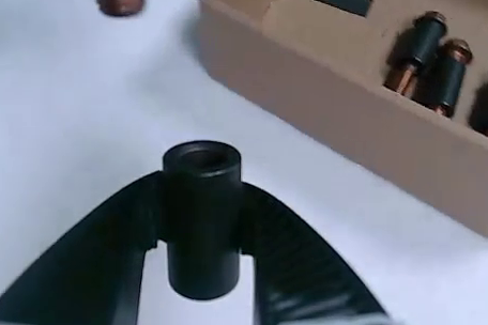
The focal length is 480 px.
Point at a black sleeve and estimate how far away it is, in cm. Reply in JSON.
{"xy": [201, 240], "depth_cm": 12.8}
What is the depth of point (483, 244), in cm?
24.3
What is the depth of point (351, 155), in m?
0.265
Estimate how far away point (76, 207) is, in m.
0.257
